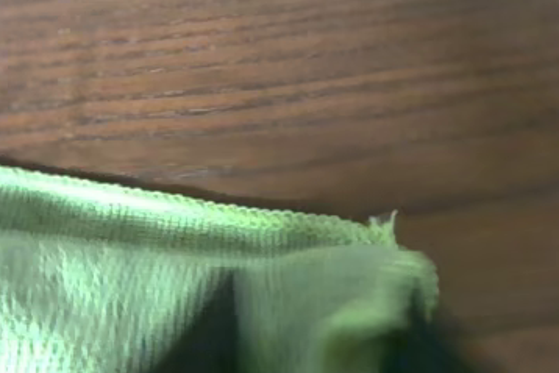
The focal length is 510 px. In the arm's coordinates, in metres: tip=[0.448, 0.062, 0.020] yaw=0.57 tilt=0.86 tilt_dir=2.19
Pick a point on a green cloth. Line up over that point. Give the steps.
Green cloth: pixel (11, 283)
Spot straight below the gripper: (306, 310)
Gap right in the picture ≈ -0.071 m
Gap up in the picture ≈ 0.006 m
Picture right, in the arm's axes = (cos(yaw), sin(yaw)) = (cos(0.57), sin(0.57)) = (0.842, 0.540)
Picture up, in the arm's axes = (-sin(yaw), cos(yaw)) = (-0.540, 0.842)
Move = gap right · picture right + gap up · picture up = -0.071 · (0.842, 0.540) + 0.006 · (-0.540, 0.842) = (-0.063, -0.033) m
Goal = tip + move = (0.448, 0.062) + (-0.063, -0.033) = (0.385, 0.029) m
Distance to move = √((-0.063)² + (-0.033)²) = 0.071 m
Lined up already (within 0.02 m)? 0.071 ≥ 0.02, so no
